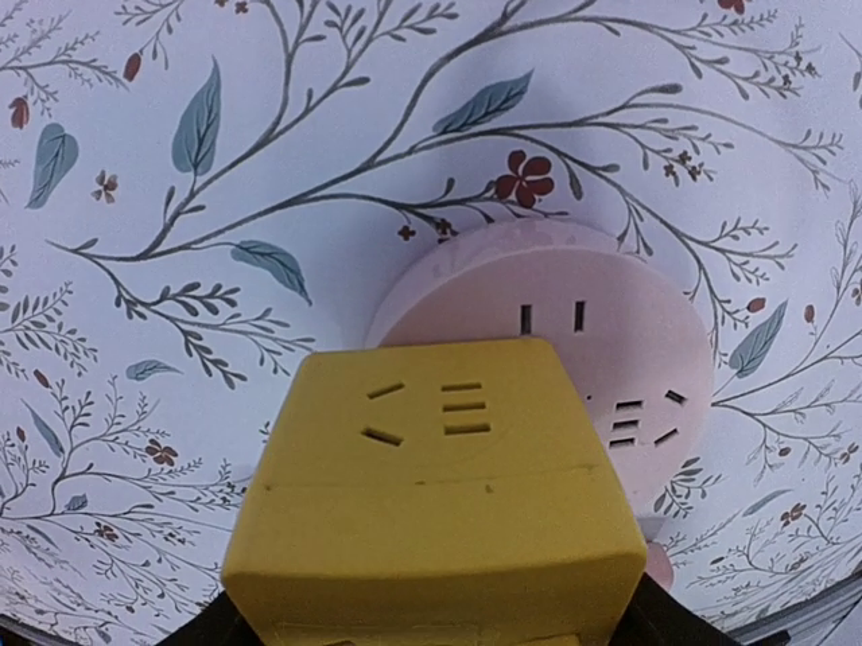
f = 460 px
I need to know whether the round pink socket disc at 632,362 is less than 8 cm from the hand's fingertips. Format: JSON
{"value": true}
